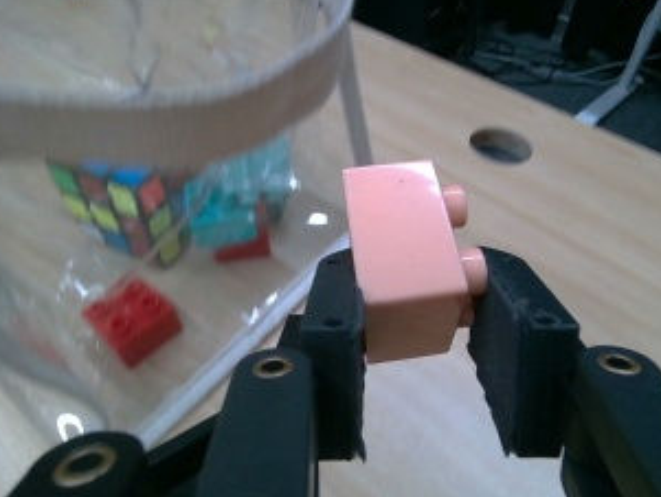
Operator: Estimate the distance between the camera and the spot at column 301, row 282.
Robot: The spot at column 301, row 282 sits 267 mm from the camera.
Operator: Guess how far the pink brick seen at column 405, row 258 is from the lens.
Robot: The estimated depth of the pink brick seen at column 405, row 258 from the camera is 89 mm.
Operator: When you look at this photo, can you tell me which of the two, the spot at column 372, row 394 or the spot at column 14, row 188, is positioned farther away from the camera that took it?
Robot: Of the spot at column 372, row 394 and the spot at column 14, row 188, the one sitting further away is the spot at column 14, row 188.
Operator: Compute the depth of the spot at column 651, row 236 in camera coordinates.
Robot: From the lens, the spot at column 651, row 236 is about 298 mm away.
Operator: What is the distance between the spot at column 14, row 188 and the pink brick seen at column 405, row 258, measured point to point?
Robot: The segment joining the spot at column 14, row 188 and the pink brick seen at column 405, row 258 has a length of 321 mm.
Operator: What's the length of the vector from the spot at column 152, row 53 to the spot at column 321, row 330?
Robot: The direct distance between the spot at column 152, row 53 and the spot at column 321, row 330 works out to 446 mm.
